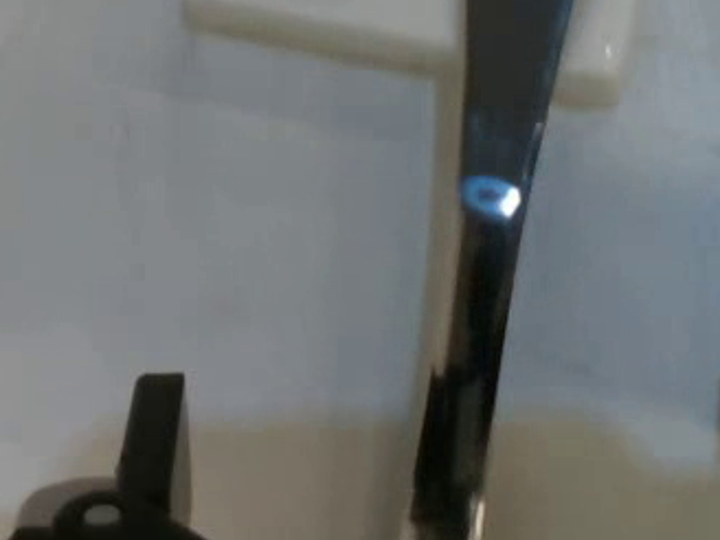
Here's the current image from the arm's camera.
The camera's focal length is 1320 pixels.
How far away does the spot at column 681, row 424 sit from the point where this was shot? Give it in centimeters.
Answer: approx. 21.5 centimeters
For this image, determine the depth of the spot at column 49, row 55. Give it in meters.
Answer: approx. 0.234 meters
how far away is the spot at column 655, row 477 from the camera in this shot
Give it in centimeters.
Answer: approx. 21.5 centimeters
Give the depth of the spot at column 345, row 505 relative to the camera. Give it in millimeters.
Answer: approx. 222 millimeters
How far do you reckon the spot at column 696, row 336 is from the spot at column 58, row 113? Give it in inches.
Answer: approx. 4.5 inches
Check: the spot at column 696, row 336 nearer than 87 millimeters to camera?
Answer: no
